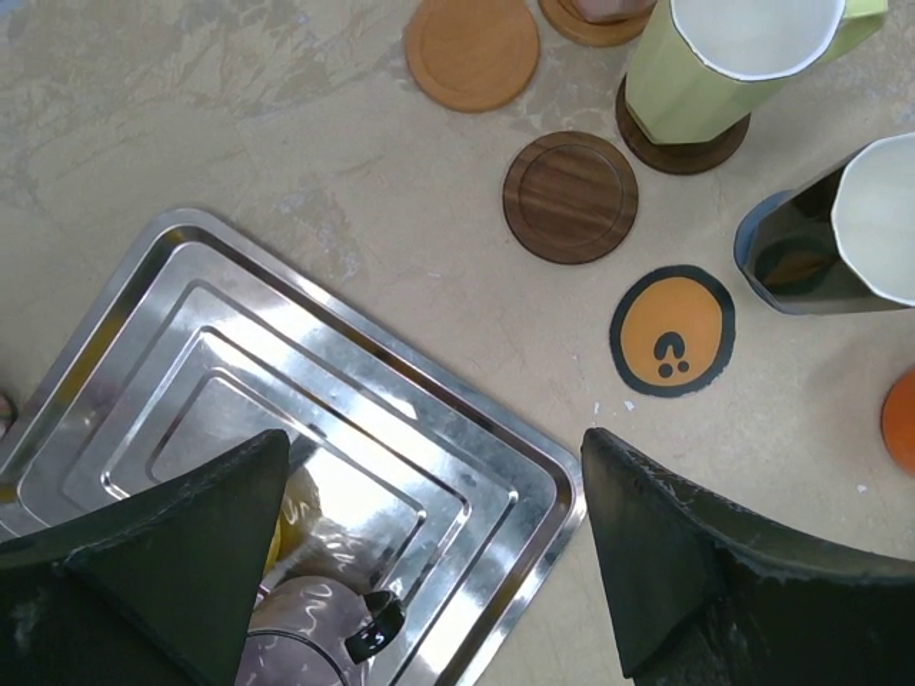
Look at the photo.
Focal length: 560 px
On which side of the yellow mug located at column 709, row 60, left or right as the camera sees it, should a brace go so it doesn't tip when the gripper pushes it sideways? Answer: Right
If the gripper needs to retreat from the yellow mug, does it go right or left from the camera's viewpoint? Answer: Left
If the dark coaster located at column 694, row 157 gets towed away from the middle of the image, which side goes first, left or right? Answer: Right
